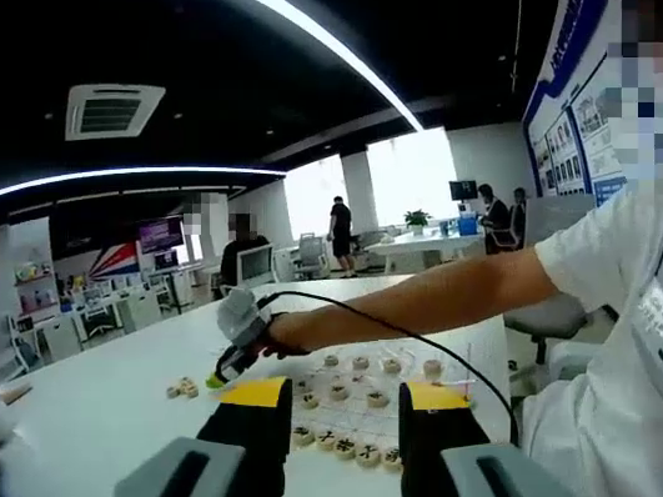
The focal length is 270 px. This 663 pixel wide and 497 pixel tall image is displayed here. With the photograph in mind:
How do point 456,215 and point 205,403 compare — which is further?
point 456,215

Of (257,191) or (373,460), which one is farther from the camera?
(257,191)

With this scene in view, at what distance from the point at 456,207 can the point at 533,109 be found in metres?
2.275

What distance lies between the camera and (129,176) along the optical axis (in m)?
3.762

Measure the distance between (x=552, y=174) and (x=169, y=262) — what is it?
5.177 meters

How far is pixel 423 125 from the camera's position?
419.7cm

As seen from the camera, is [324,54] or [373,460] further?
[324,54]

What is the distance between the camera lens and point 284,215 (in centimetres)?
610.4

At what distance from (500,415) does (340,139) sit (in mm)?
5279

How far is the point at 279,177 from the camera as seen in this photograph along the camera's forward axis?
610.8 cm

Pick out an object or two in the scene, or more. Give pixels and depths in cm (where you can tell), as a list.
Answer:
- cable [422, 339]
- chessboard [400, 377]: 35.6 cm

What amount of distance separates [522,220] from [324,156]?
407.1cm

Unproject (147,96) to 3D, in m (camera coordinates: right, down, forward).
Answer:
(-1.614, -1.363, 1.619)

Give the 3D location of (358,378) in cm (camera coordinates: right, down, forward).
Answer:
(4.2, 20.3, 37.5)

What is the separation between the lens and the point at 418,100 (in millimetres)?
3534

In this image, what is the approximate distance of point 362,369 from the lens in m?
0.404

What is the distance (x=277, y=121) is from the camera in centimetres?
381.8

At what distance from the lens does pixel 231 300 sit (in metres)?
0.356
